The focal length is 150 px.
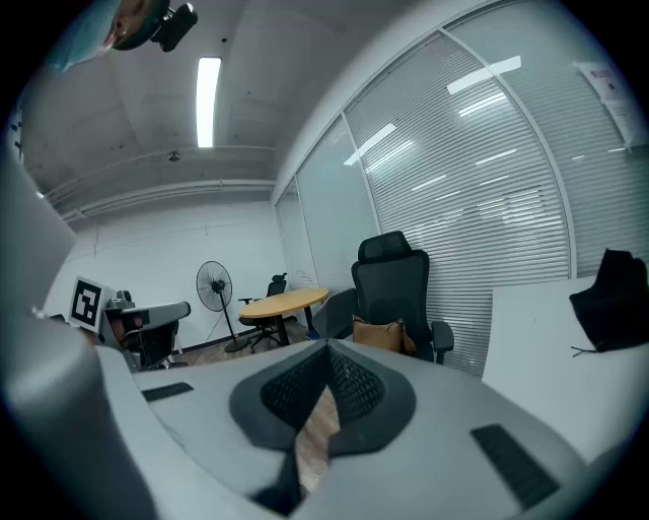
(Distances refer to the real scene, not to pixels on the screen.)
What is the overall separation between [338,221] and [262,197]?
91.45 inches

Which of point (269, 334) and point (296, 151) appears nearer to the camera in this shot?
point (296, 151)

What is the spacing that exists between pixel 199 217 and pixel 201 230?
0.254m

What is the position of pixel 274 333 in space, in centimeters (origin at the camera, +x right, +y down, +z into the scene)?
(-94.0, 132.5, 254.1)

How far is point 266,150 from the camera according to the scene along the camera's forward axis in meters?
2.598

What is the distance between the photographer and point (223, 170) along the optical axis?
241.4 cm

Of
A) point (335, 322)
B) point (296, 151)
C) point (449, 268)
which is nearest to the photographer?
point (449, 268)

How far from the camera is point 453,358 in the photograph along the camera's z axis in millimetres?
733

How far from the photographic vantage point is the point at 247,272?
274.1 cm

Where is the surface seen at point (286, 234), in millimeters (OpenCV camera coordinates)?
(-719, -474, 2694)

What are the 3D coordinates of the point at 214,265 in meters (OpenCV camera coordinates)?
(-1.839, 0.086, 2.195)

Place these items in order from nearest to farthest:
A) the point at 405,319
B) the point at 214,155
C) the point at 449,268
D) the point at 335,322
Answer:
1. the point at 449,268
2. the point at 405,319
3. the point at 335,322
4. the point at 214,155

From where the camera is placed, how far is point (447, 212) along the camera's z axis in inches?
28.23

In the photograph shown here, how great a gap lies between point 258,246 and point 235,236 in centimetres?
48.1

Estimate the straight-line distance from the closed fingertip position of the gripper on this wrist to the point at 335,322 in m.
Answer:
1.071

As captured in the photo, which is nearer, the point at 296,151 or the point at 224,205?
the point at 296,151

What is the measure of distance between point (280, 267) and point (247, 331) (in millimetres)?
1414

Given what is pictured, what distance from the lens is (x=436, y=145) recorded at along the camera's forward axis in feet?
2.165

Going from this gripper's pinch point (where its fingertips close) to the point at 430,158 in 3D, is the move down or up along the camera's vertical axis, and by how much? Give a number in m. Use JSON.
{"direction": "up", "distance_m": 0.661}

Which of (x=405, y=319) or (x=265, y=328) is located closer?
(x=405, y=319)

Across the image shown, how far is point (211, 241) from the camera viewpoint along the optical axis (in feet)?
8.144

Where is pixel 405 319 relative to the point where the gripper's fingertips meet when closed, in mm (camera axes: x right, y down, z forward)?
(502, 318, 761)

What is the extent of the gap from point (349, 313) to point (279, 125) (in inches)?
130.42

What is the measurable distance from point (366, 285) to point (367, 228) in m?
0.472

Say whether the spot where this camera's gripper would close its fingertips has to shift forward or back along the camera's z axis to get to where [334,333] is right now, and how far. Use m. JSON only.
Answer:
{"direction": "forward", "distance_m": 0.774}

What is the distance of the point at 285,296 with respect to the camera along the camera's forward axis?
1939 mm

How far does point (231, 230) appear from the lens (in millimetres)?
2673
